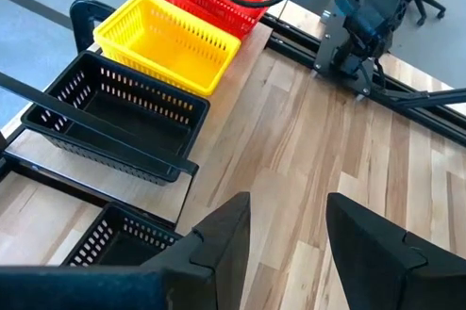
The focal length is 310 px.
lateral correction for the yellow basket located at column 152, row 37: left
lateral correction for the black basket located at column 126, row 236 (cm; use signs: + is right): -17.7
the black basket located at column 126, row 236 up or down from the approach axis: down
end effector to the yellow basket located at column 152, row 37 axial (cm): 37.9
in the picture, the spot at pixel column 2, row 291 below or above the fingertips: below
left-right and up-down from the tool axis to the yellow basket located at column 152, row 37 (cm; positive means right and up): [-17.8, 6.5]
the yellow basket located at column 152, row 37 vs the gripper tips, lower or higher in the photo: higher
